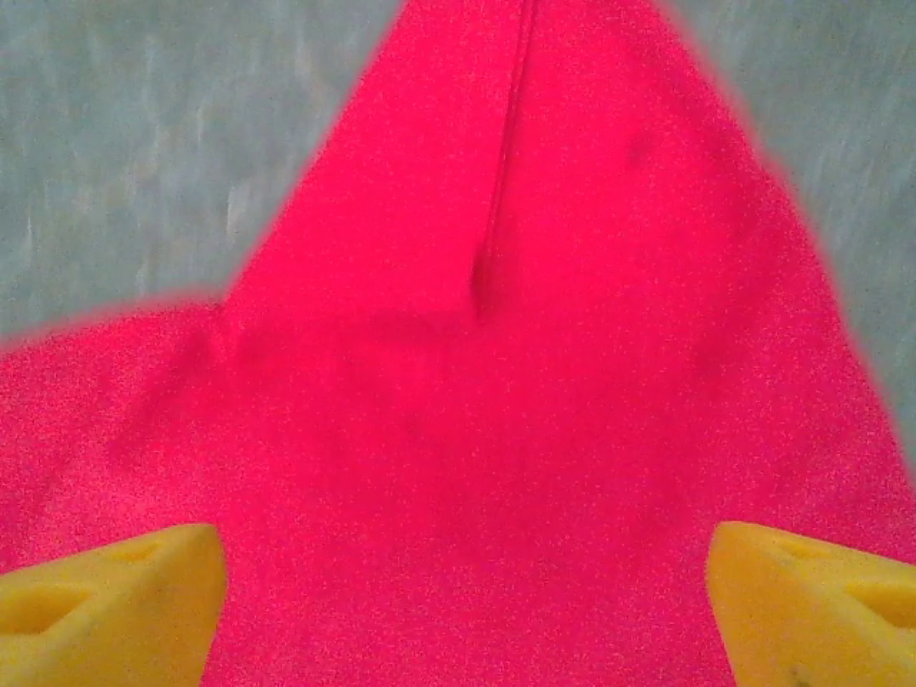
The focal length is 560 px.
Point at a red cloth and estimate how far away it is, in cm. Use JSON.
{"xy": [530, 342], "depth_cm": 21.1}
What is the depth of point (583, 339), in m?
0.209
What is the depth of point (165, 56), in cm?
22.6
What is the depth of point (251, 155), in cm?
22.4
